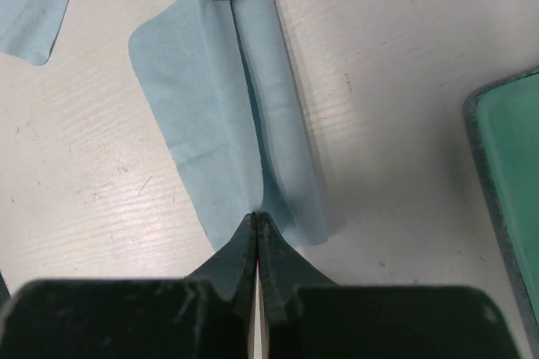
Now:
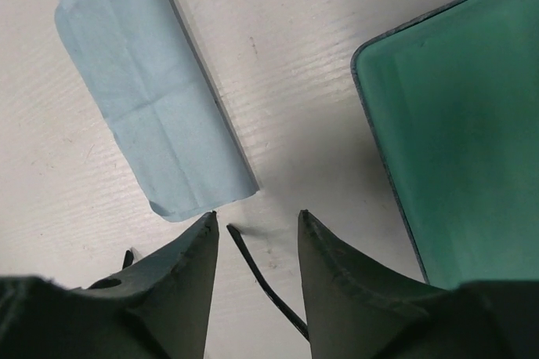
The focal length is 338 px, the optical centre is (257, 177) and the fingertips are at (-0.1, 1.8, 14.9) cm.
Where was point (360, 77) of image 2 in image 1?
[479, 120]
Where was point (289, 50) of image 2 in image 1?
[387, 89]
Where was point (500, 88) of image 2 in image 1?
out of view
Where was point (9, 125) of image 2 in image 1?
[58, 150]
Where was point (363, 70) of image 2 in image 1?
[482, 113]
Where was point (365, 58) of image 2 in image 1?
[486, 101]
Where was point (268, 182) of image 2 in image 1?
[349, 224]
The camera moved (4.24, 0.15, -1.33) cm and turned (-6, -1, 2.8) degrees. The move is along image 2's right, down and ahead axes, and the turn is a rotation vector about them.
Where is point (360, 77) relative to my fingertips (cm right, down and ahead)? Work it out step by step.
Match in image 1: (479, 120)
Lens distortion: small
Without the rotation = (479, 120) rotated by (6, 1, -2.8) degrees = (489, 70)
Disparity in x = 489 - 360 = 129 px
Pixels from centre = 489 - 257 = 232 px
Depth = (focal length × move right - pixels from centre × move ahead) / disparity = (338 × 4.24 - 232 × (-1.33)) / 129 = (1433.12 - (-308.56)) / 129 = 1741.68 / 129 = 13.5 cm
Right of the camera = (x - centre x) × depth / focal length = (360 - 257) × 13.5 / 338 = 4.1 cm
Down from the camera = (y - centre y) × depth / focal length = (77 - 177) × 13.5 / 338 = -4.0 cm
From the fingertips = (right, down, depth) - fingertips = (4.1, -4.0, 13.5) - (-0.1, 1.8, 14.9) = (4.2, -5.8, -1.4) cm
If I closed now, would that point be between the fingertips? no
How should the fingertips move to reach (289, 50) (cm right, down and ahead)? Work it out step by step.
Match in image 1: (387, 89)
Lens distortion: small
Without the rotation = (387, 89) rotated by (6, 1, -2.8) degrees = (393, 42)
Disparity in x = 393 - 289 = 104 px
Pixels from centre = 393 - 257 = 136 px
Depth = (focal length × move right - pixels from centre × move ahead) / disparity = (338 × 4.24 - 136 × (-1.33)) / 104 = (1433.12 - (-180.88)) / 104 = 1614 / 104 = 15.5 cm
Right of the camera = (x - centre x) × depth / focal length = (289 - 257) × 15.5 / 338 = 1.5 cm
Down from the camera = (y - centre y) × depth / focal length = (50 - 177) × 15.5 / 338 = -5.8 cm
From the fingertips = (right, down, depth) - fingertips = (1.5, -5.8, 15.5) - (-0.1, 1.8, 14.9) = (1.6, -7.6, 0.6) cm
If I closed now, would that point be between the fingertips? no
